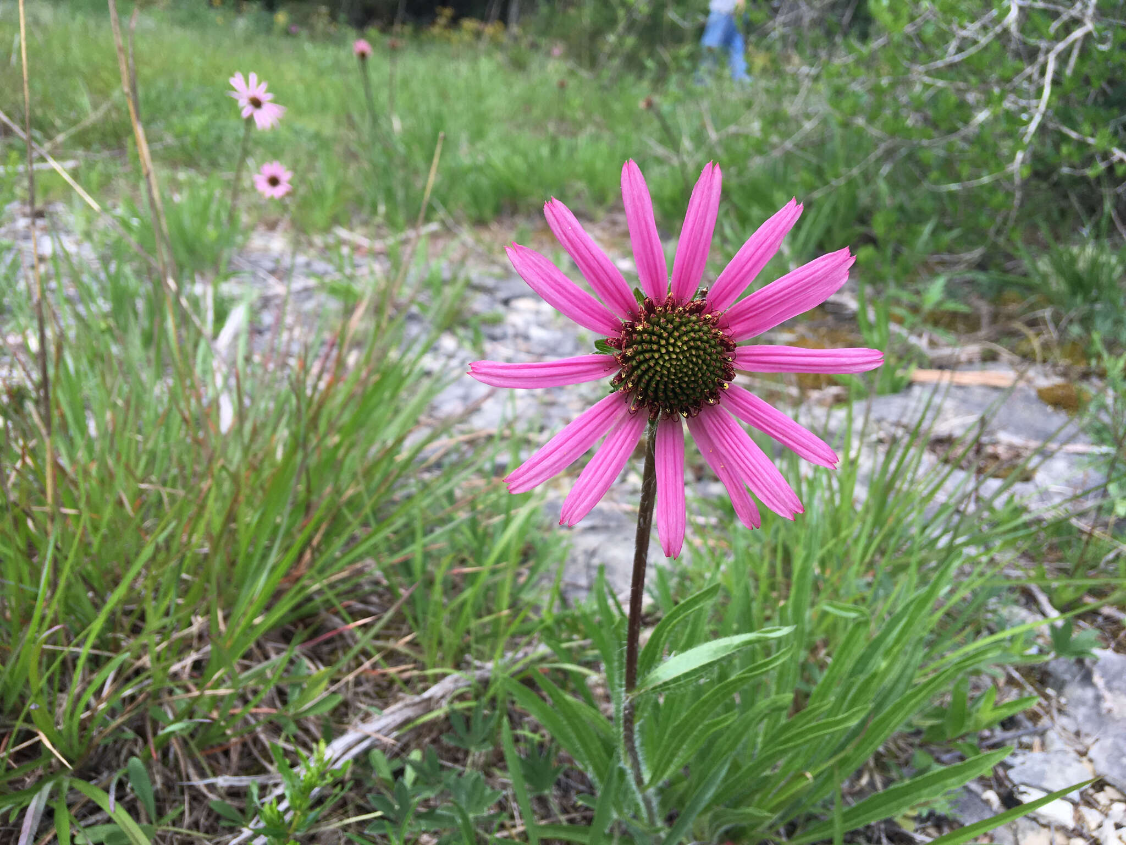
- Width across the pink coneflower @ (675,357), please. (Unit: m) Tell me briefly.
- 0.078 m or so.
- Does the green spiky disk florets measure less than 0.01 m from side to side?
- No
